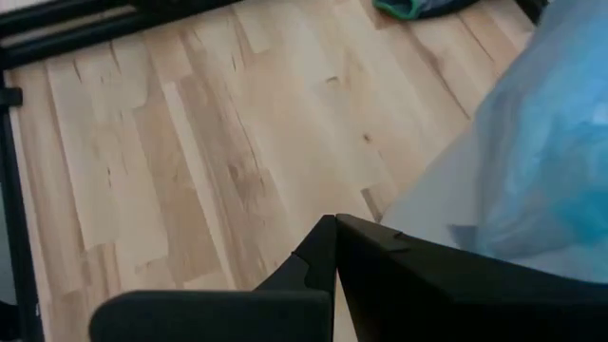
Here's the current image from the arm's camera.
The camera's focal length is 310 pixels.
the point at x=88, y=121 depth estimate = 38 cm
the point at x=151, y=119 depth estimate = 39 cm
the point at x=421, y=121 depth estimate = 40 cm
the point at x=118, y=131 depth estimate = 38 cm
